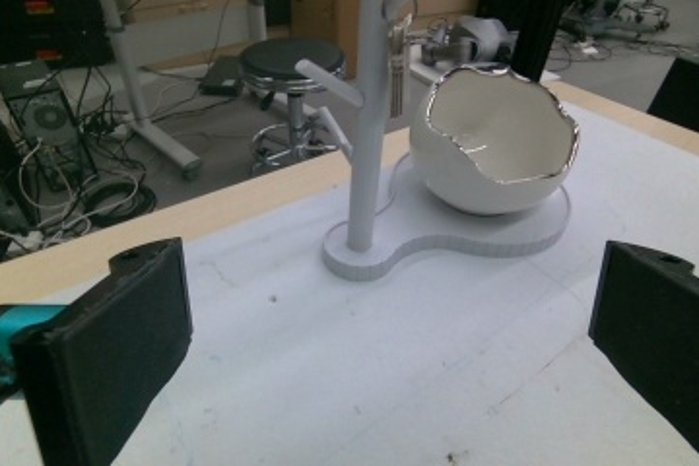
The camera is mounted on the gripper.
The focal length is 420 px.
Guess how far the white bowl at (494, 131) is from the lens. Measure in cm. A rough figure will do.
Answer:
39 cm
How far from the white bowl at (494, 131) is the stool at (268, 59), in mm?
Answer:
983 mm
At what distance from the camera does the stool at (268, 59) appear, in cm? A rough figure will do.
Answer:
121 cm
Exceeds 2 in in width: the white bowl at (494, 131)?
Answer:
Yes
